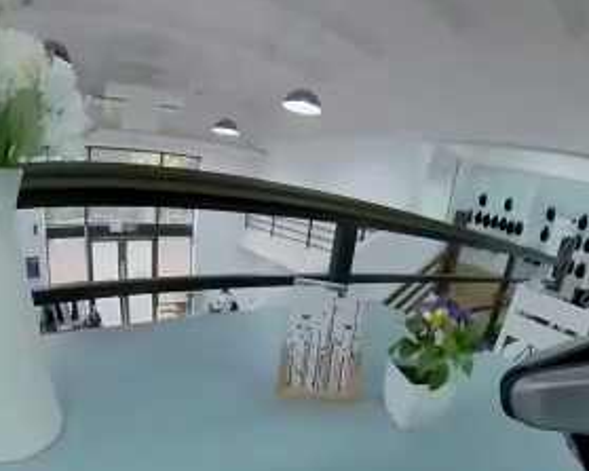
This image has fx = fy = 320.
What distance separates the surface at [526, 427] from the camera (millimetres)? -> 297 millimetres
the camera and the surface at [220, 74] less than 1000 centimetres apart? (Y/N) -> Y
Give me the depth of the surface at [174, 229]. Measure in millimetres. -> 5856 millimetres
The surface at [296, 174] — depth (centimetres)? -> 543.5 centimetres
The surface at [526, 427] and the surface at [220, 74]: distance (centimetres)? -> 533.7 centimetres
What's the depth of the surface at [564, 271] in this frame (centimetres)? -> 218.3 centimetres
